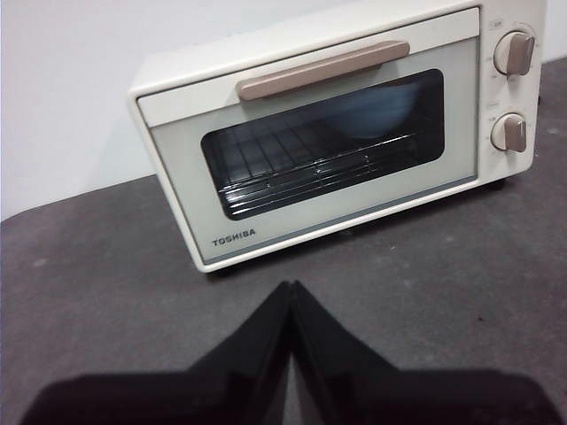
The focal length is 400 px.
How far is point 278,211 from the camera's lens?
1.267 ft

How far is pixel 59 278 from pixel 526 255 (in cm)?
51.7

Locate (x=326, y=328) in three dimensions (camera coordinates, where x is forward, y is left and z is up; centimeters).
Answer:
(9.7, -0.9, -2.8)

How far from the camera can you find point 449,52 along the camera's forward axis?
0.343 metres

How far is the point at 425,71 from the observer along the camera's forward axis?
0.347m

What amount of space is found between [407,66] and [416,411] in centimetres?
33.6

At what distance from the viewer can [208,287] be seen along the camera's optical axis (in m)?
0.419

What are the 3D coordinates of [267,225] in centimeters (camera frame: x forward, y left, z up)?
(39.0, 2.2, -1.2)

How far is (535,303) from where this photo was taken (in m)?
0.314

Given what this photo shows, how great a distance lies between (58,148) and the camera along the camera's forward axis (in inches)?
26.83

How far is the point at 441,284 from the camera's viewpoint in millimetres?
353

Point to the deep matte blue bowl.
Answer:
[376,108]

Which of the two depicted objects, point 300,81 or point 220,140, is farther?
point 220,140

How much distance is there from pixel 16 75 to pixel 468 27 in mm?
639

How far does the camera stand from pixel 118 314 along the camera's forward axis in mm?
412

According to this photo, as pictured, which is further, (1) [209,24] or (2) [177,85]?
(1) [209,24]

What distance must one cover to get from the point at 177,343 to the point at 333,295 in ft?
0.478
